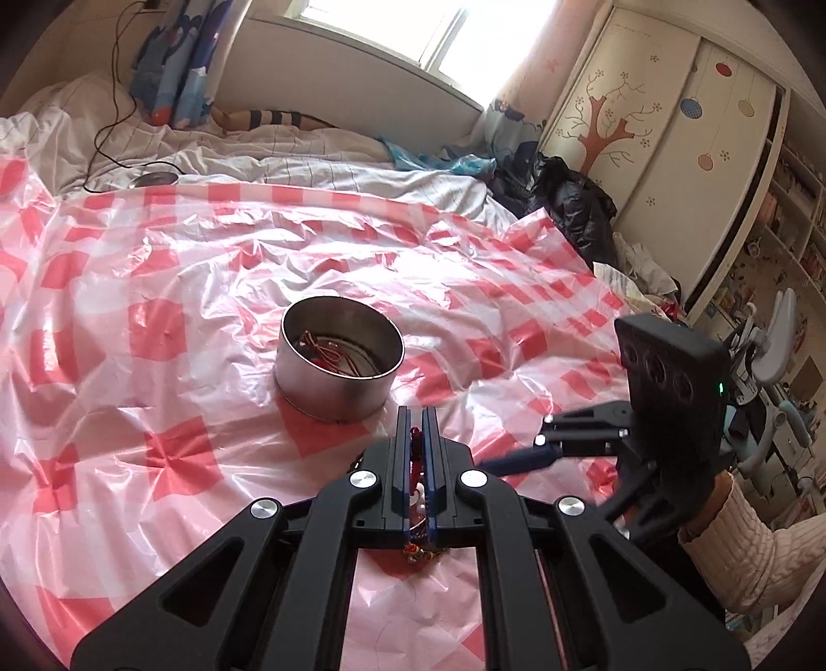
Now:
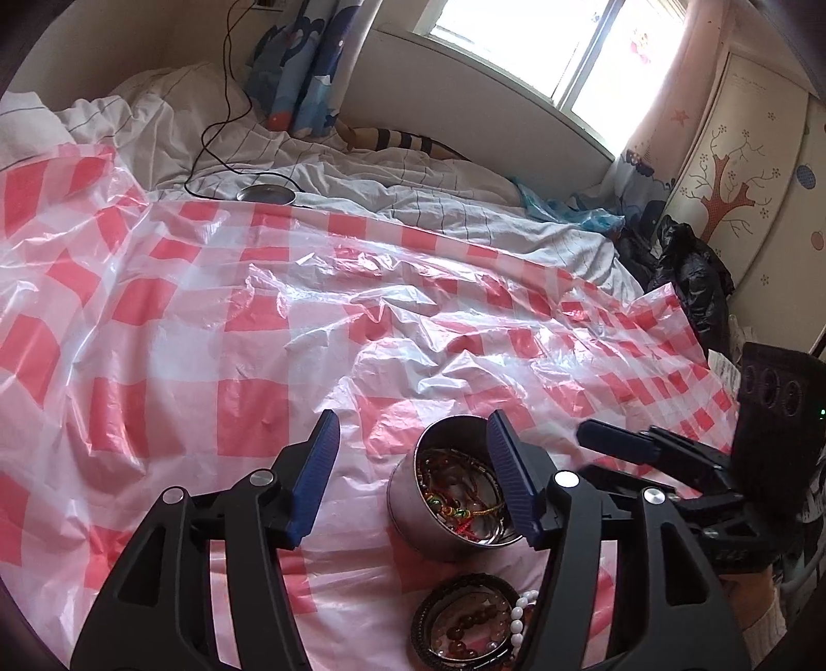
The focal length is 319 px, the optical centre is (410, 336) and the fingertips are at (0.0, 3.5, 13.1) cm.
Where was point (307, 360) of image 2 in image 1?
[196, 283]
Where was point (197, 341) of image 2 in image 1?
[110, 288]
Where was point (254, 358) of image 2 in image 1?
[154, 287]
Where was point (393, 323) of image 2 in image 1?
[266, 256]
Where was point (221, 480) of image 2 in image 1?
[135, 377]
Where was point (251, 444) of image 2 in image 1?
[157, 351]
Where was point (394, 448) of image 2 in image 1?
[274, 341]
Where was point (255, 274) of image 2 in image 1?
[150, 235]
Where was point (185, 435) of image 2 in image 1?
[105, 346]
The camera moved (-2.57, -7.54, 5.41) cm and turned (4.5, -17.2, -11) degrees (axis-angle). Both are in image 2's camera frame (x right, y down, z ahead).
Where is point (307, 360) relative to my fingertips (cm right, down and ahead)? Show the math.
Match in image 1: (196, 283)
Lens distortion: too large to triangulate
Estimated depth: about 23.8 cm
Right of the camera: about -8.0 cm
Down from the camera: about 1.9 cm
Offset = (right, down, depth) - fingertips = (-8.0, 1.9, 23.8) - (0.0, 3.5, 13.1) = (-8.0, -1.6, 10.7) cm
If I closed now, would that point be between the fingertips? no
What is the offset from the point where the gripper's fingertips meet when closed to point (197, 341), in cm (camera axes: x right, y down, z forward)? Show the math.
Match in image 1: (110, 288)
Lens distortion: too large to triangulate
Estimated depth: about 20.4 cm
Right of the camera: about -16.2 cm
Down from the camera: about 0.4 cm
Offset = (right, down, depth) - fingertips = (-16.2, 0.4, 20.4) - (0.0, 3.5, 13.1) = (-16.2, -3.1, 7.3) cm
If I closed now, would that point be between the fingertips? no
